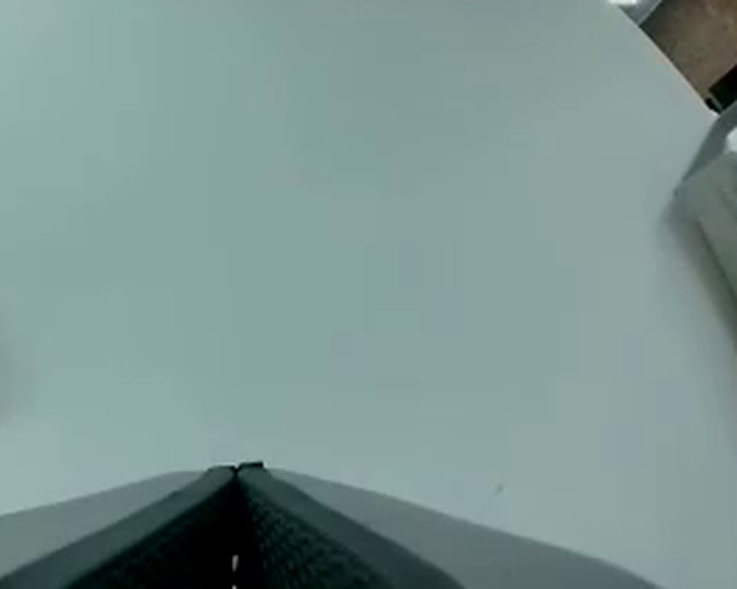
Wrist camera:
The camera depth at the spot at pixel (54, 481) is 256 mm.
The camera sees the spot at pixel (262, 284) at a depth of 386 mm.
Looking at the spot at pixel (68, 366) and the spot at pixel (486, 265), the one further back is the spot at pixel (486, 265).
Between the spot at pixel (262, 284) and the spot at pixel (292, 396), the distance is 107 mm.
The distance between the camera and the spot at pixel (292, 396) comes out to 365 mm.
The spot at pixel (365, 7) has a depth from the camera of 634 mm.
